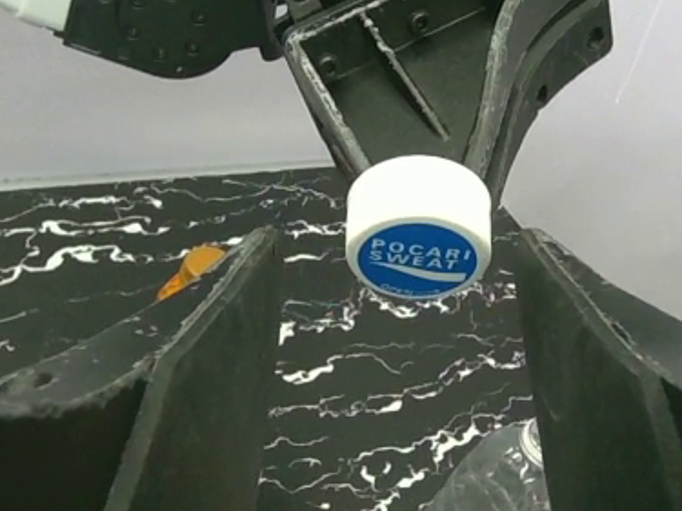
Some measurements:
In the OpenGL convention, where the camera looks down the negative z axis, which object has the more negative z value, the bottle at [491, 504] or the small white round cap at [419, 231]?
the bottle
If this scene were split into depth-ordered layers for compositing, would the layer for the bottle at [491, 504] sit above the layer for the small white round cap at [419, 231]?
no
